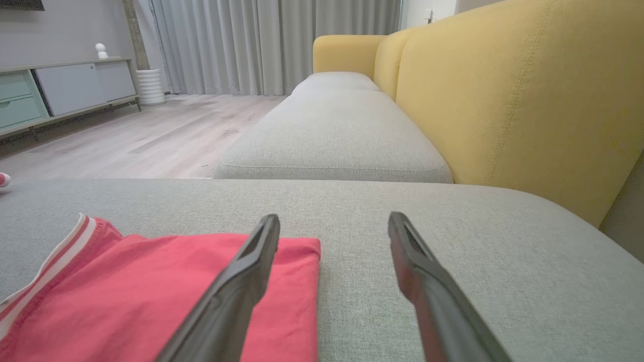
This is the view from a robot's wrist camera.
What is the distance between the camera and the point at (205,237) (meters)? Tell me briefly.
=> Roughly 0.23 m from the viewpoint.
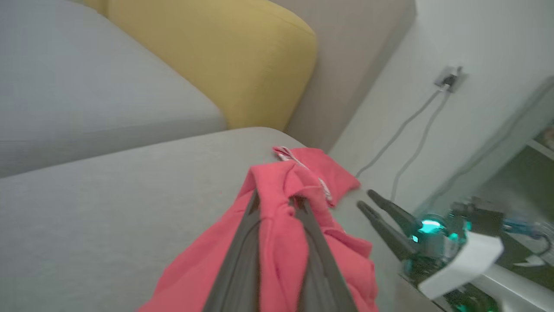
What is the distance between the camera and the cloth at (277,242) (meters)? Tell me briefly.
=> Roughly 0.07 m from the viewpoint.
